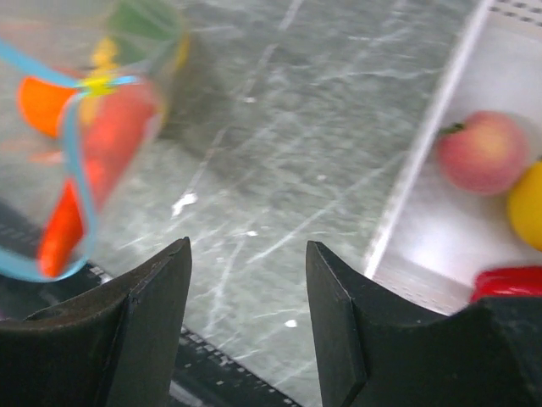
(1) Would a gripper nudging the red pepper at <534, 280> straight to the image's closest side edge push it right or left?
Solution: Right
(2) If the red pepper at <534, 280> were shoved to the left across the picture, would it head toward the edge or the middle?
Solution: The middle
